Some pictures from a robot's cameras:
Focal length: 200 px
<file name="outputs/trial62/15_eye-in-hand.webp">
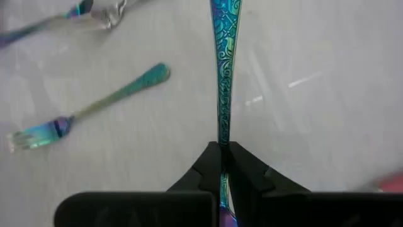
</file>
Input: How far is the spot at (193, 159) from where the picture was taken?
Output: 210 millimetres or so.
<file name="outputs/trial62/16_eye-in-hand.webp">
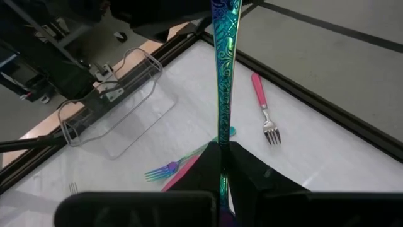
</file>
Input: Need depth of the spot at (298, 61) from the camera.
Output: About 1515 millimetres.
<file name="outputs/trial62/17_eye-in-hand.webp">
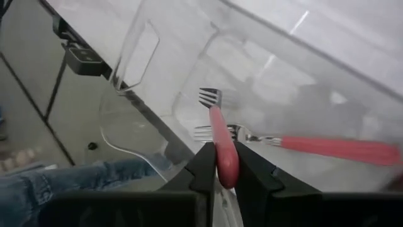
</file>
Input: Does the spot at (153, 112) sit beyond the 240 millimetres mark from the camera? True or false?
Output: true
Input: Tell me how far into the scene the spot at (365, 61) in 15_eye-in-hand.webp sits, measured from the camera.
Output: Close to 182 millimetres.
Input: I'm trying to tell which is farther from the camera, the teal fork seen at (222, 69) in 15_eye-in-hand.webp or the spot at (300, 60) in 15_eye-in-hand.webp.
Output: The spot at (300, 60) in 15_eye-in-hand.webp is deeper.
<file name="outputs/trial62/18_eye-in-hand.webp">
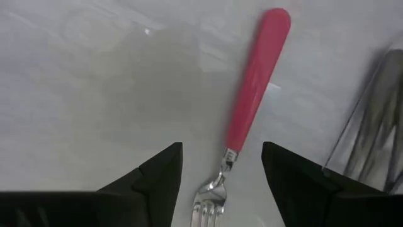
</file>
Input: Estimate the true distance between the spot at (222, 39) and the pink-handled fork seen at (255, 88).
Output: My estimate is 39 millimetres.
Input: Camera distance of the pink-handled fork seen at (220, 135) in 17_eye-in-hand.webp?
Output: It's about 109 millimetres away.
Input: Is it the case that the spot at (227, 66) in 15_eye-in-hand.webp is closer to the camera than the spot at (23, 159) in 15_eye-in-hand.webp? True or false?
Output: true
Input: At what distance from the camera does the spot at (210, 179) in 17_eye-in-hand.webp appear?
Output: Estimated at 65 millimetres.
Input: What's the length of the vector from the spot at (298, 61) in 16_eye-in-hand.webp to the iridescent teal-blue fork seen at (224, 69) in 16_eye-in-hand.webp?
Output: Close to 1631 millimetres.
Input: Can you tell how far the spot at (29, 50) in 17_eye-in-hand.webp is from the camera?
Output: Close to 2249 millimetres.
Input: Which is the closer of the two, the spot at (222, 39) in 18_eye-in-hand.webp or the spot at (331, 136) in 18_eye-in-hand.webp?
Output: The spot at (222, 39) in 18_eye-in-hand.webp, by the look of it.
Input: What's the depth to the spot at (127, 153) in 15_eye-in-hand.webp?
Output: About 227 millimetres from the camera.
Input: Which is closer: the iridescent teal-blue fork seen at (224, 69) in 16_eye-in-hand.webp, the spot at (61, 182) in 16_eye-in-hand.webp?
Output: I'd say the iridescent teal-blue fork seen at (224, 69) in 16_eye-in-hand.webp.
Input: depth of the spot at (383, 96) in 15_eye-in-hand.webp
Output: That's 177 millimetres.
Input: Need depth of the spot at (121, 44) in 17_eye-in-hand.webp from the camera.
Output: 341 millimetres.
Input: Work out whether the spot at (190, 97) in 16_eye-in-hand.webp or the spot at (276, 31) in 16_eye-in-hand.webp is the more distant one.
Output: The farther one is the spot at (276, 31) in 16_eye-in-hand.webp.
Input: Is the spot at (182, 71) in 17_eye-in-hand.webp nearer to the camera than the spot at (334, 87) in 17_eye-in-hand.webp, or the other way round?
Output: It looks like the spot at (334, 87) in 17_eye-in-hand.webp is nearer.
